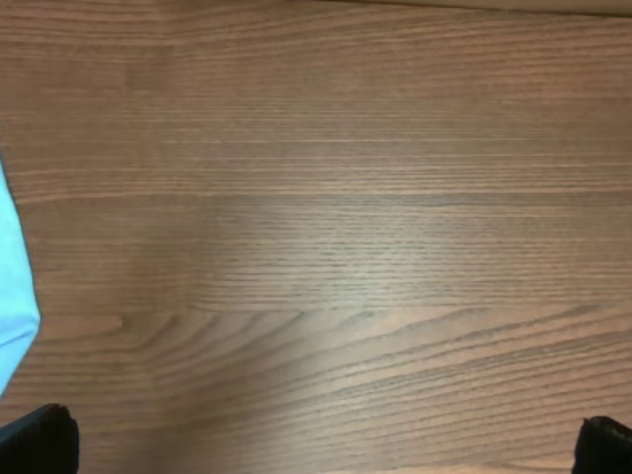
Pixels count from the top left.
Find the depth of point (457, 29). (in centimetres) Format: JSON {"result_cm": 44.5}
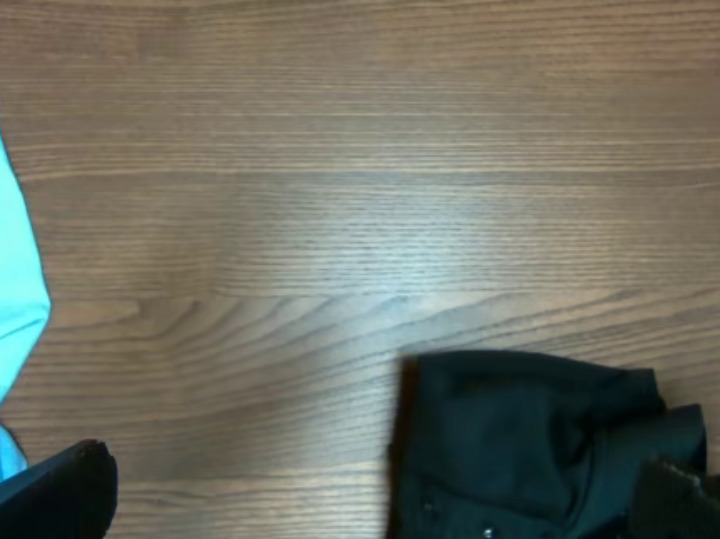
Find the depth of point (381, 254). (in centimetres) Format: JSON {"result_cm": 39.8}
